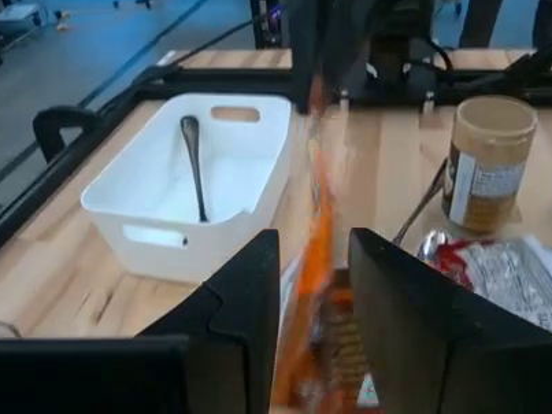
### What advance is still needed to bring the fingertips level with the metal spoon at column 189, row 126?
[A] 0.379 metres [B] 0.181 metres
[A] 0.379 metres

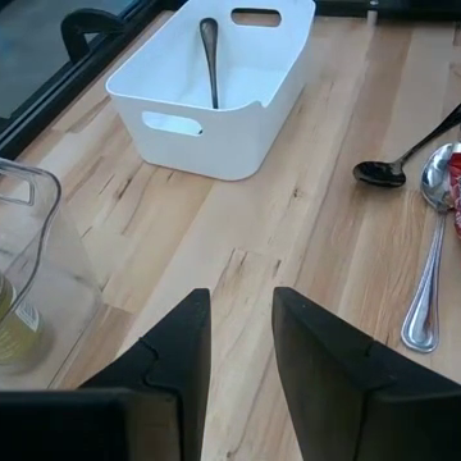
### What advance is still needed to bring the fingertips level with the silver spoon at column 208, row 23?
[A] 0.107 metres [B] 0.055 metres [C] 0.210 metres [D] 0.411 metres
[D] 0.411 metres

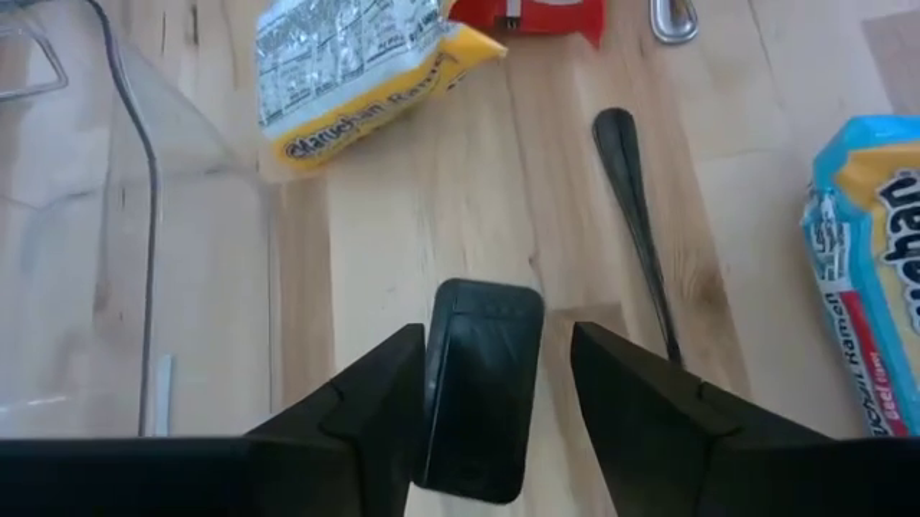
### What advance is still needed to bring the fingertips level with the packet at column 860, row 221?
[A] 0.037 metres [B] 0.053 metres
[B] 0.053 metres

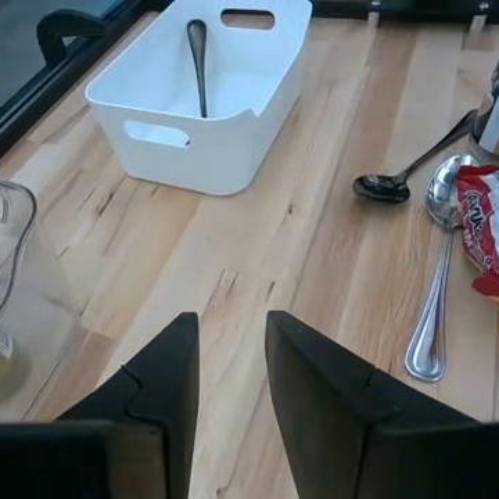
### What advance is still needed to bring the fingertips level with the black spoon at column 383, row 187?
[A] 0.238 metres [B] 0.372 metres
[A] 0.238 metres

